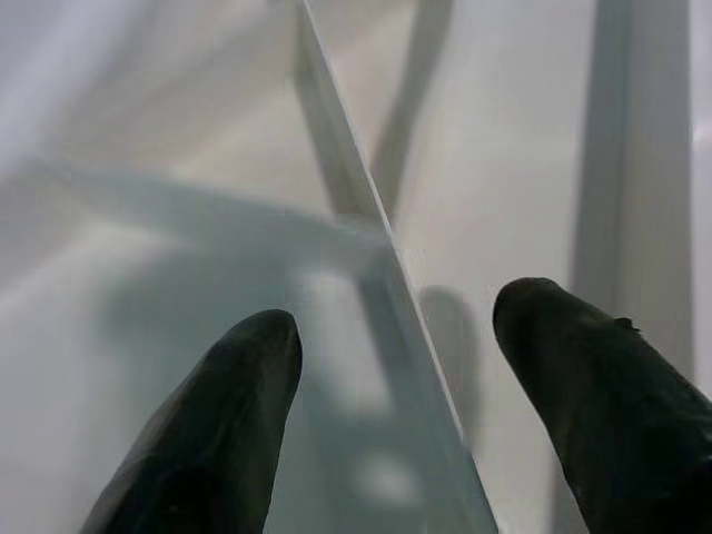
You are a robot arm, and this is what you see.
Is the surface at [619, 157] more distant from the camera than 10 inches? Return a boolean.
false
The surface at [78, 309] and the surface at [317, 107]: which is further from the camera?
the surface at [317, 107]
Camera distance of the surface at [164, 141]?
about 7 inches
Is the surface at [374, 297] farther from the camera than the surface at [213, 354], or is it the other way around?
the surface at [374, 297]
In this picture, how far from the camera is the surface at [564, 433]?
about 3 inches
